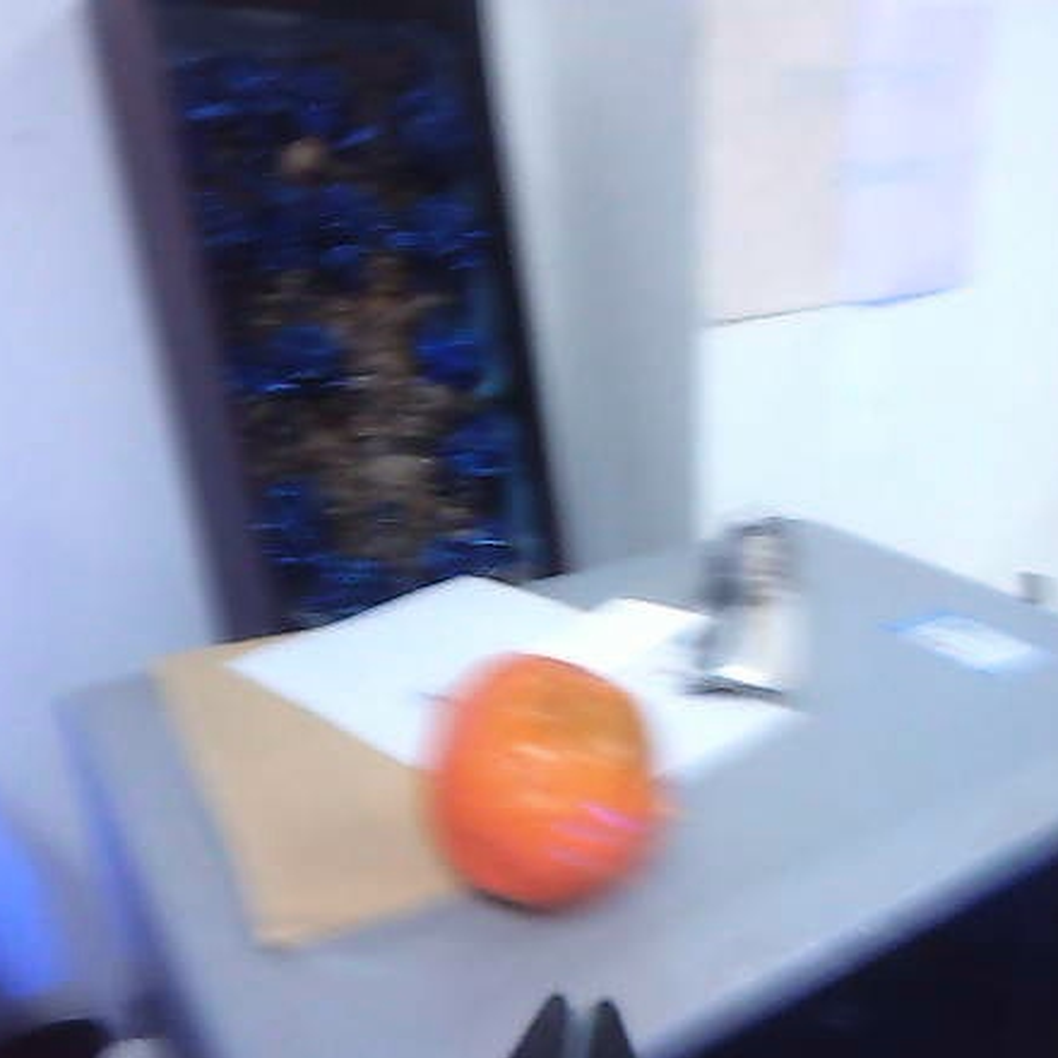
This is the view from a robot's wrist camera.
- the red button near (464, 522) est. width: Not in this picture
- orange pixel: (542, 780)
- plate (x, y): No plate visible
